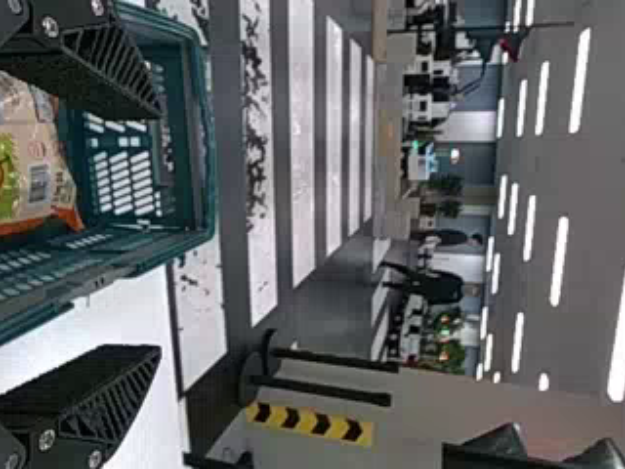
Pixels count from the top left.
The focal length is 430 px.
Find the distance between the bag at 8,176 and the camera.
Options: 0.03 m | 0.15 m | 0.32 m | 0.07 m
0.32 m
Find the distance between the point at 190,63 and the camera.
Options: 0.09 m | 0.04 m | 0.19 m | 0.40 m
0.40 m
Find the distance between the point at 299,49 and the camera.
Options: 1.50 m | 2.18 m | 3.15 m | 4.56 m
3.15 m
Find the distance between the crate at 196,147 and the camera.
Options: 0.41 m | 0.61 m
0.41 m
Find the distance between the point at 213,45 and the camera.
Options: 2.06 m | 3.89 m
2.06 m
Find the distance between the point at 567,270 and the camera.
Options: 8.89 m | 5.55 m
5.55 m
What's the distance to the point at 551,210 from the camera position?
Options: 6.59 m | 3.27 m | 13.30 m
6.59 m
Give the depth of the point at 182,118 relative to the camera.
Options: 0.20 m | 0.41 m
0.41 m
